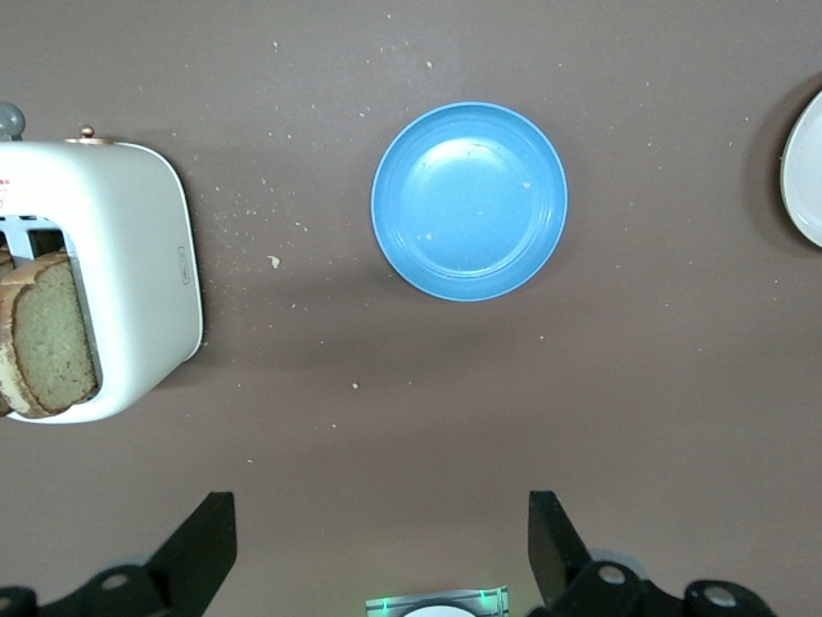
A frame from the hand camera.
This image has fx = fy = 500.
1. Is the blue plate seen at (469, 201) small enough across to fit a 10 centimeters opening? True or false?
False
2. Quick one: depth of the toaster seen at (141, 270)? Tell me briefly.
Estimated at 40.6 centimeters.
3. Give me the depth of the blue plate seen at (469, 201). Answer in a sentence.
It's roughly 51.9 centimeters from the lens.
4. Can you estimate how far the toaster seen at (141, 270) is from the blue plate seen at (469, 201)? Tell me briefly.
Approximately 31.4 centimeters.
